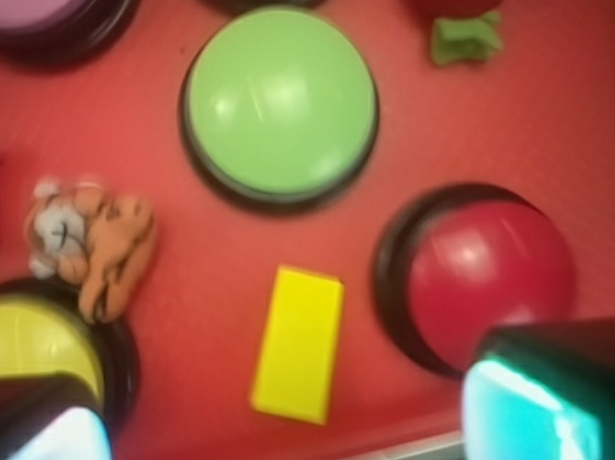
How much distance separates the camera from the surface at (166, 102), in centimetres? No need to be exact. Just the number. 21
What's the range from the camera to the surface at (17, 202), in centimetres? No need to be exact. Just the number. 20
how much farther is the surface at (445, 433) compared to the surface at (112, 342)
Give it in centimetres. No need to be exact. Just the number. 3
